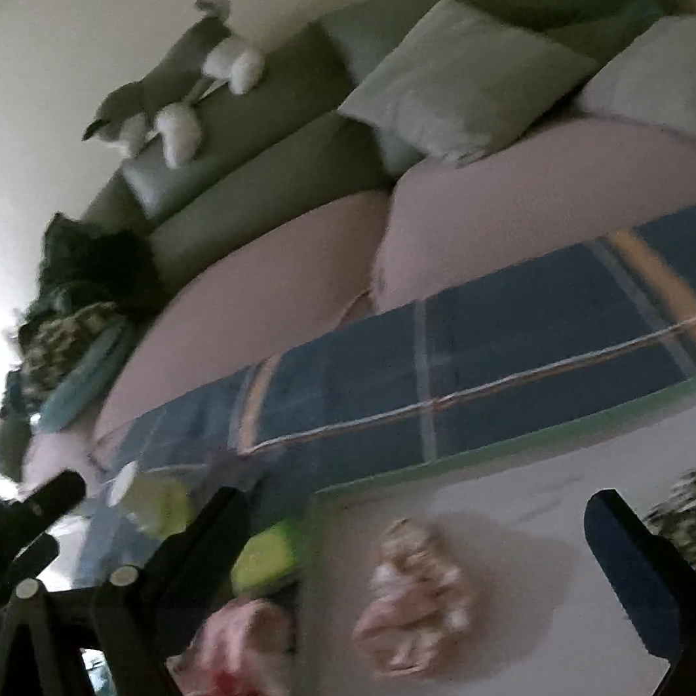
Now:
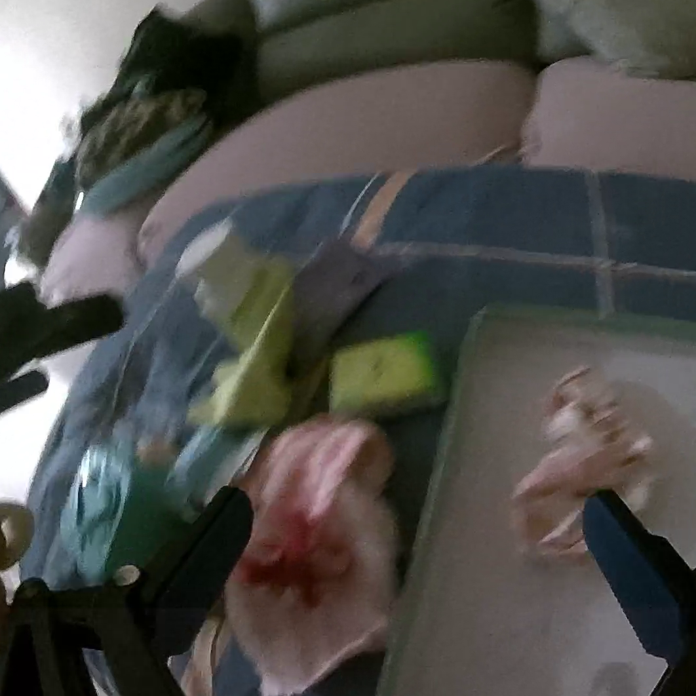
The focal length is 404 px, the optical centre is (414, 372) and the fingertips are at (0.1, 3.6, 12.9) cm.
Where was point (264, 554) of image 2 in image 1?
out of view
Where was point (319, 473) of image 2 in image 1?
[231, 643]
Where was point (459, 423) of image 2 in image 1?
[316, 589]
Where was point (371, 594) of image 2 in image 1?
out of view
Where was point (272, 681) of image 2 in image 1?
out of view
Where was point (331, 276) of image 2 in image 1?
[223, 481]
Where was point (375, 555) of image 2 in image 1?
[280, 693]
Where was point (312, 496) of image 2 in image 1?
[228, 660]
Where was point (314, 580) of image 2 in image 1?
out of view
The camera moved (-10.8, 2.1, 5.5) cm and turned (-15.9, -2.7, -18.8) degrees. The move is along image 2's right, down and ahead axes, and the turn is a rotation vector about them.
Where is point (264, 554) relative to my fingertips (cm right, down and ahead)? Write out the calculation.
Match in image 1: out of view, so can't triangulate
Depth by eye ≈ 16.3 cm
Right of the camera ≈ -6.9 cm
Down from the camera ≈ 8.4 cm
Offset = (right, down, depth) − fingertips = (-6.9, 8.4, 16.3) − (0.1, 3.6, 12.9) = (-7.0, 4.8, 3.4) cm
Is that point where the fingertips would close? no
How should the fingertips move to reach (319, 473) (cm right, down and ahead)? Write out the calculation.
Match in image 1: (231, 643)
Lens distortion: too large to triangulate
Depth by eye ≈ 19.9 cm
Right of the camera ≈ -4.9 cm
Down from the camera ≈ 5.2 cm
Offset = (right, down, depth) − fingertips = (-4.9, 5.2, 19.9) − (0.1, 3.6, 12.9) = (-5.0, 1.6, 7.0) cm
Is that point where the fingertips would close? no
